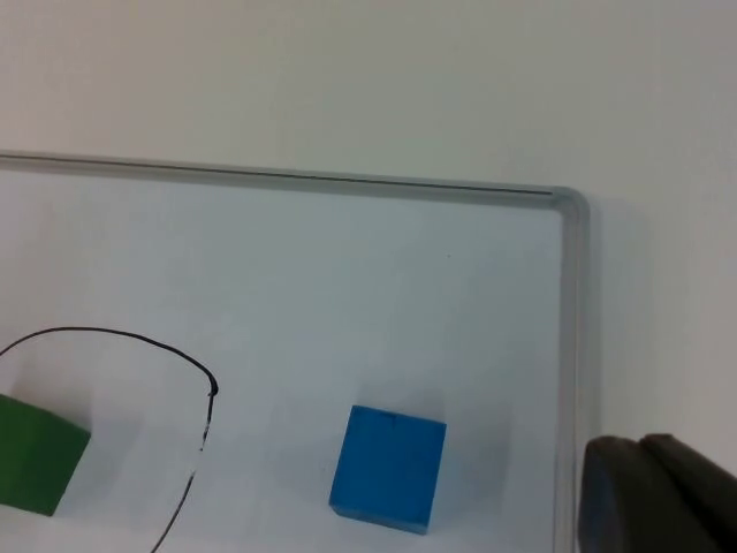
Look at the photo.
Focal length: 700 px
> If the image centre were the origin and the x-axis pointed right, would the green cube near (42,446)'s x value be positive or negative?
Negative.
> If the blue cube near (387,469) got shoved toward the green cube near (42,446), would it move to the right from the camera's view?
No.
